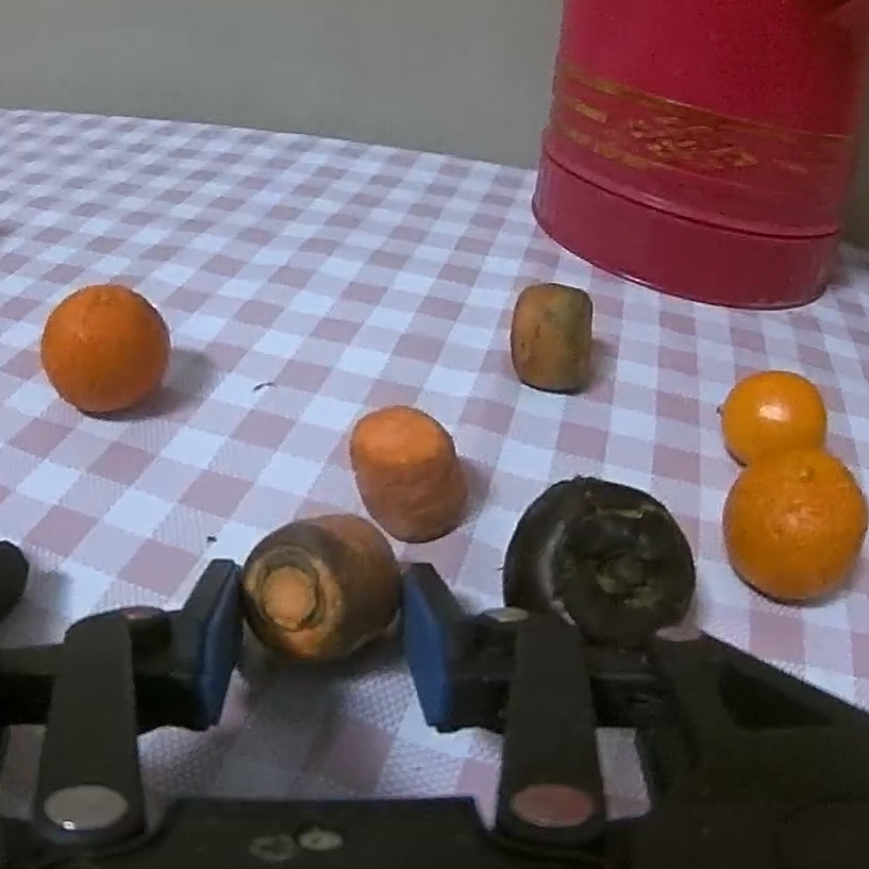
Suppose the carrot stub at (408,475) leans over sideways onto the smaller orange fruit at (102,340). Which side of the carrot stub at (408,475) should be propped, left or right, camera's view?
Left.
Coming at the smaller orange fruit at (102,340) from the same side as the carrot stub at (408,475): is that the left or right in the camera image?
Right.
